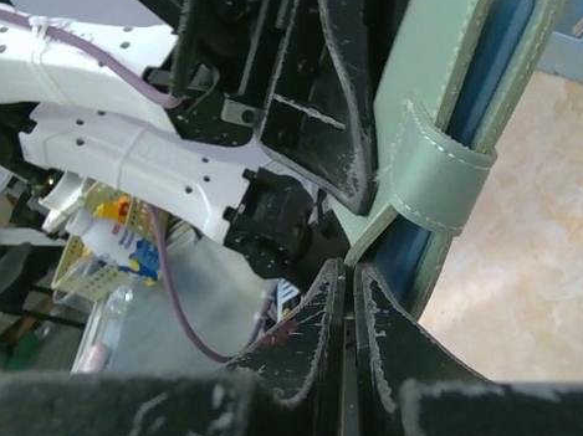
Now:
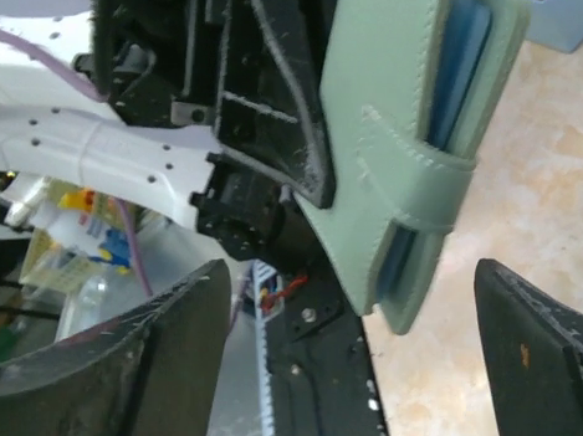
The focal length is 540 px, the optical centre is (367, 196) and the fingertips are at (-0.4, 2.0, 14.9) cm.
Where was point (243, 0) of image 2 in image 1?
[308, 8]
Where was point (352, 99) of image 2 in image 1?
[396, 98]
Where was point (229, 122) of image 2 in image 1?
[274, 125]
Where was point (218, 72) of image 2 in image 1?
[272, 75]
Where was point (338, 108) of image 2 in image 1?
[386, 113]
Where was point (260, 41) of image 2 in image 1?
[320, 47]
